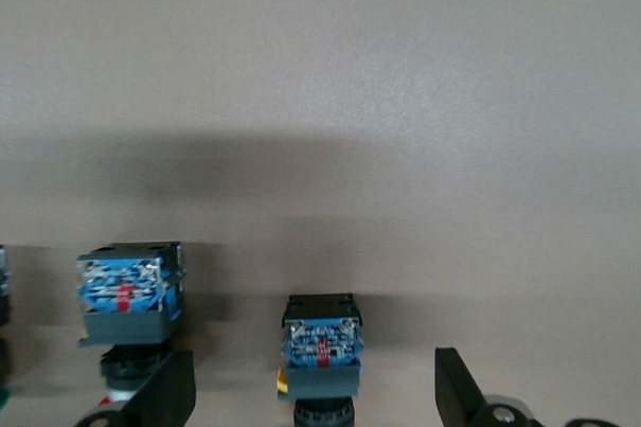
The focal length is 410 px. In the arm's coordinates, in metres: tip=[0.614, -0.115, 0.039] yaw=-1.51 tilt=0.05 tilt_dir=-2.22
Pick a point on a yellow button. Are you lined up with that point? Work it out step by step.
Yellow button: at (321, 370)
Where the gripper would land: (315, 332)
Offset right in the picture ≈ 0.002 m
Offset up in the picture ≈ -0.017 m
Picture right, in the arm's axes = (cos(yaw), sin(yaw)) = (cos(-1.51), sin(-1.51)) = (0.061, -0.998)
Picture up, in the arm's axes = (-sin(yaw), cos(yaw)) = (0.998, 0.061)
Move = offset right · picture right + offset up · picture up = 0.002 · (0.061, -0.998) + (-0.017) · (0.998, 0.061) = (-0.017, -0.003) m
Goal = tip + move = (0.614, -0.115) + (-0.017, -0.003) = (0.597, -0.118) m
Distance to move = √((-0.017)² + (-0.003)²) = 0.017 m
Lined up (within 0.02 m)? 0.017 < 0.02, so yes
